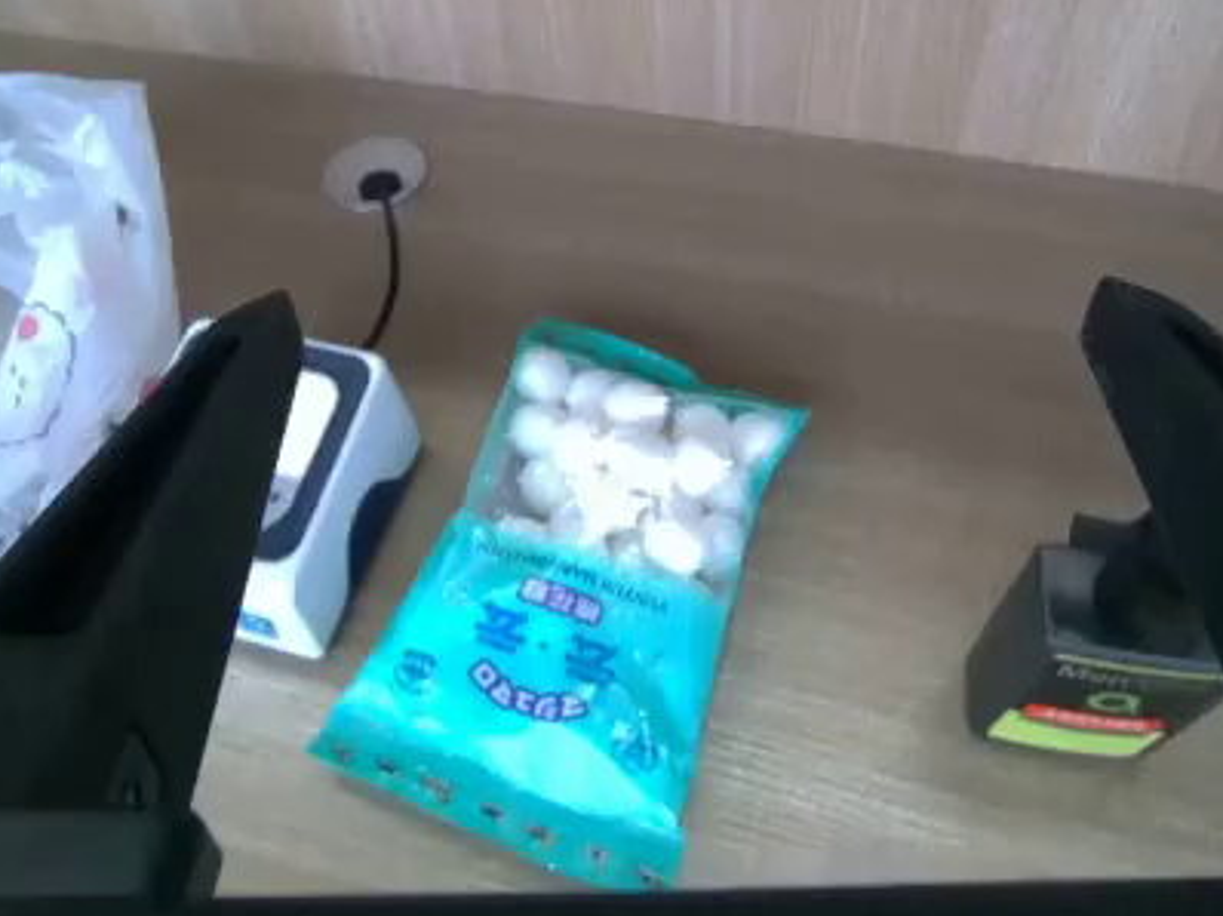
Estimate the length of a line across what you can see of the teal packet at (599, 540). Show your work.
Physical size: about 20.8 cm
Edge pixels: (484, 835), (671, 360)
Size in pixels = sqrt((671 - 484)^2 + (835 - 360)^2) = 510 px
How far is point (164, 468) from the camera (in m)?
0.092
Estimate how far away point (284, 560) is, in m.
0.363
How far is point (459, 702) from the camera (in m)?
0.362
